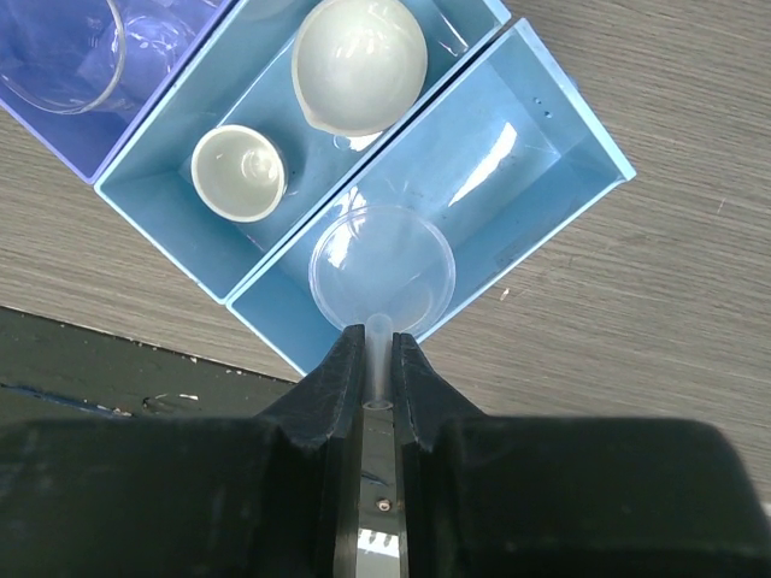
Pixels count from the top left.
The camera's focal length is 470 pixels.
Operator: How wide must the gripper open to fit around the small white cup @ (239, 174)? Answer in a sentence.
Robot: A gripper closing on the small white cup @ (239, 174) needs an opening of about 5 centimetres.
Operator: Where along the depth axis is the small white cup @ (239, 174), counting from the camera? Answer in a sentence.
Robot: Measured from the camera, the small white cup @ (239, 174) is 23 centimetres away.
Operator: please estimate depth for the white dish @ (359, 59)
Answer in a sentence.
Robot: The depth at the white dish @ (359, 59) is 22 centimetres.
Operator: Straight-line distance, the small white cup @ (239, 174) to the white dish @ (359, 59)? Answer in a sentence.
Robot: The Euclidean distance from the small white cup @ (239, 174) to the white dish @ (359, 59) measures 8 centimetres.
